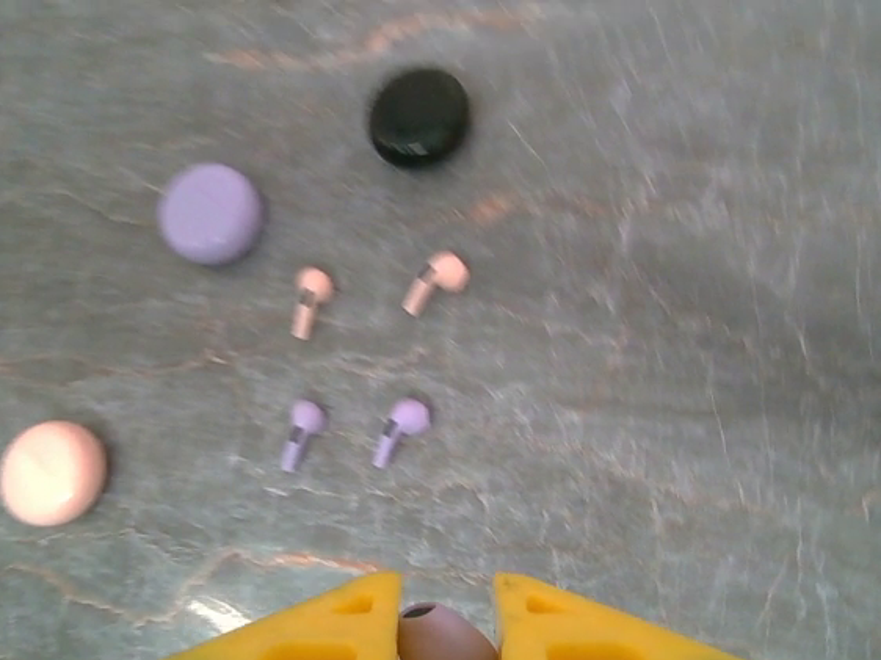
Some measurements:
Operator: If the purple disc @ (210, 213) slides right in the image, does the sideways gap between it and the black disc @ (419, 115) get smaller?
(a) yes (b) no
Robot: (a) yes
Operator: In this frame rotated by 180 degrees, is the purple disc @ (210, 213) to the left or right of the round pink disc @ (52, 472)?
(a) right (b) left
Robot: (b) left
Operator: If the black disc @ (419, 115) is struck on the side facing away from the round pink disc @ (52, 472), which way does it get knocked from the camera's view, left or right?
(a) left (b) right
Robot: (a) left
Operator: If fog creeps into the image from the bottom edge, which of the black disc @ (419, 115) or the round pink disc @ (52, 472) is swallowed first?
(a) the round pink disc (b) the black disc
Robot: (a) the round pink disc
